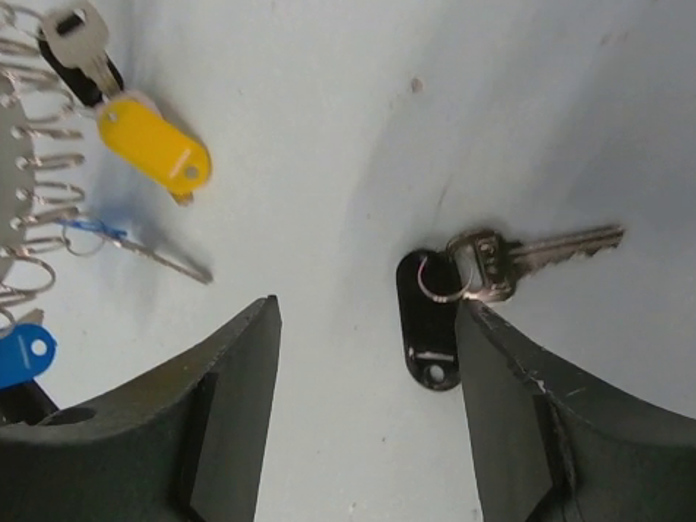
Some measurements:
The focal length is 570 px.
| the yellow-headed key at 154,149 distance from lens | 9.0 inches. |
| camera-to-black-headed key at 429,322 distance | 7.4 inches. |
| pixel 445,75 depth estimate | 6.9 inches. |
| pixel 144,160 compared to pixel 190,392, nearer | Pixel 190,392. |
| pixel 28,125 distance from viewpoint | 8.4 inches. |
